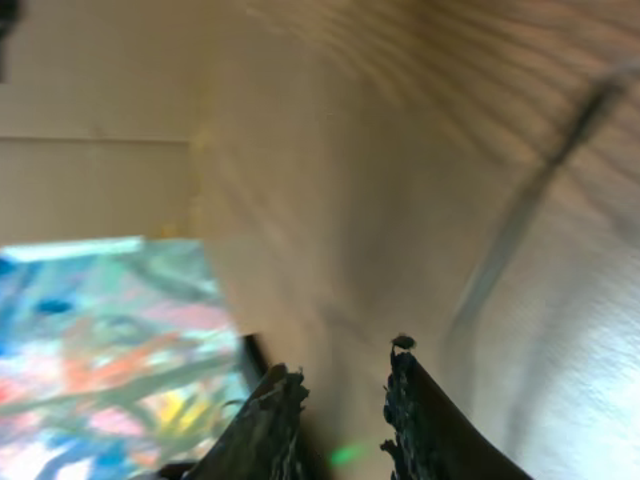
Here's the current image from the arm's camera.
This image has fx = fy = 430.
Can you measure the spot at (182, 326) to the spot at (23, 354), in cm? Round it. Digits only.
33

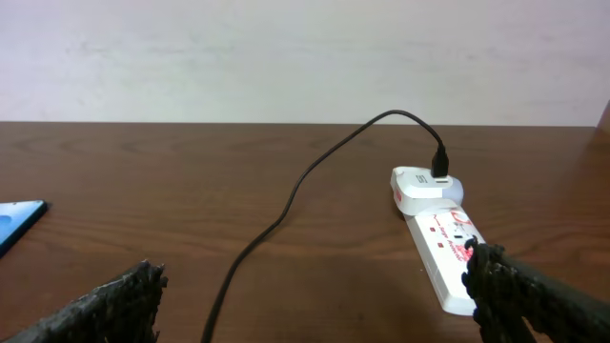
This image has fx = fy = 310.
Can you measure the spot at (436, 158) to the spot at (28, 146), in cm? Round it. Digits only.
66

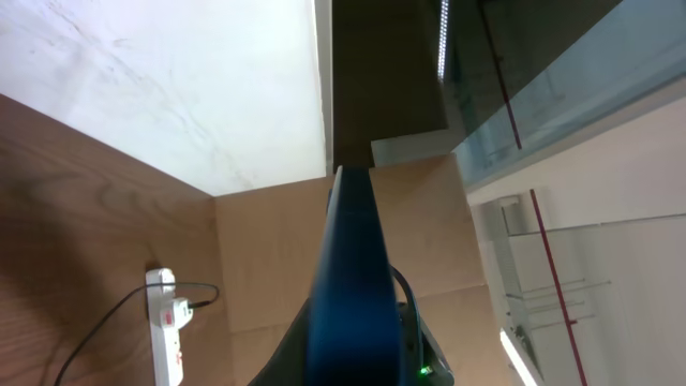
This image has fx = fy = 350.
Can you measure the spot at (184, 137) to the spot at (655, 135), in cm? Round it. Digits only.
228

